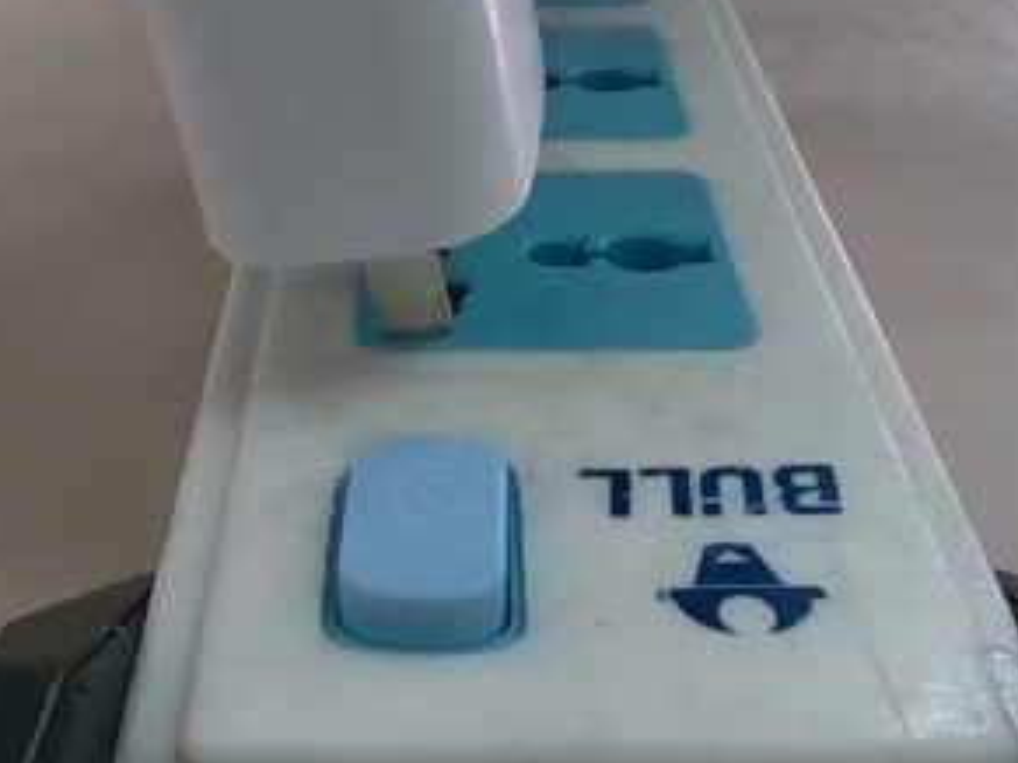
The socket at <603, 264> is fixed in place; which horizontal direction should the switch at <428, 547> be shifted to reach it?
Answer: right
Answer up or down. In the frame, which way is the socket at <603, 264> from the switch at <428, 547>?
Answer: up
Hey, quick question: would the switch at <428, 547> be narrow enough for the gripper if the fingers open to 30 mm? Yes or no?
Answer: yes
